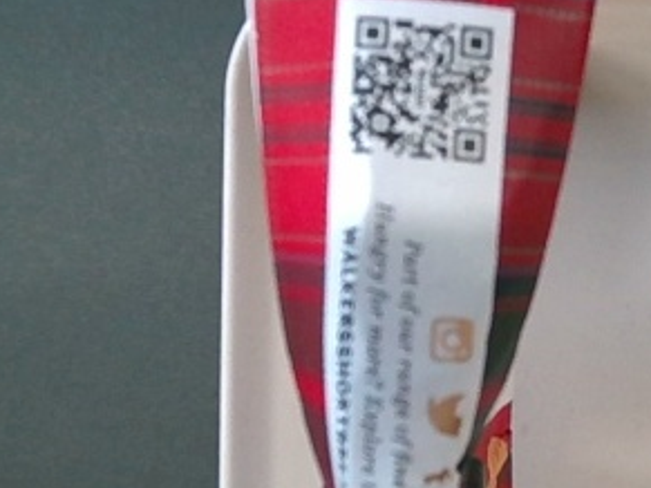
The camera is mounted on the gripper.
Depth to the box at pixel 423,249, please. Measure in m. Leave out the unit. 0.094
How much distance separates the camera from pixel 137,357? Measure in m. Leave out the unit. 0.238
Tell me the distance from the camera to pixel 479,41. Measure in m. Leave out the unit. 0.092
Find the distance between pixel 406,442 and the camera. Measure in m. Leave out the unit. 0.097
